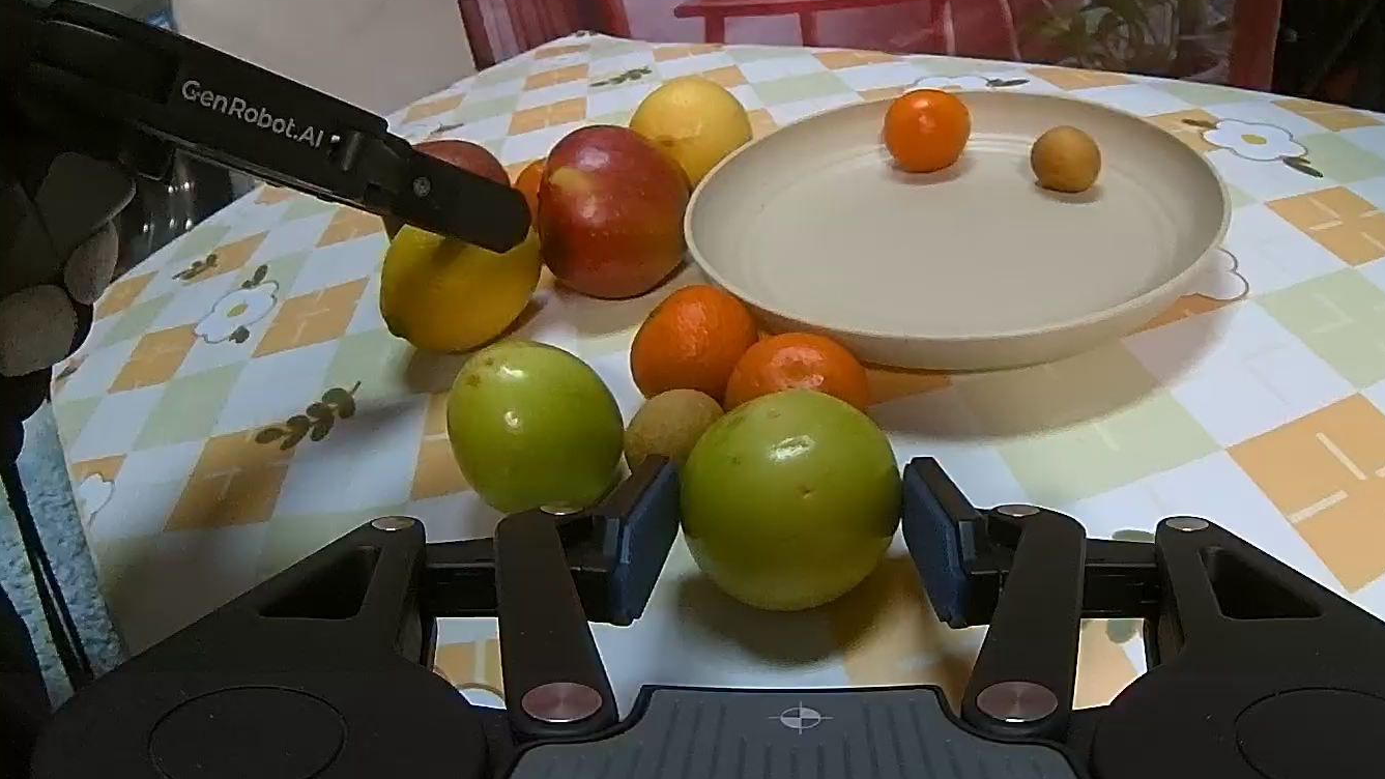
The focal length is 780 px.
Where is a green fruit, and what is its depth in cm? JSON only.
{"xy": [788, 508], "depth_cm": 12.6}
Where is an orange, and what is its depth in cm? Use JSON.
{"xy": [691, 344], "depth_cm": 20.8}
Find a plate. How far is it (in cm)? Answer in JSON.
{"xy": [968, 264], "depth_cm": 26.8}
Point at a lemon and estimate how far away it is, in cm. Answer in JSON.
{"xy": [691, 114], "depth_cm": 31.6}
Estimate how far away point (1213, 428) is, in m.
0.186
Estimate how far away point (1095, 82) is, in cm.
42.9
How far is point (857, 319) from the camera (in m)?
0.249
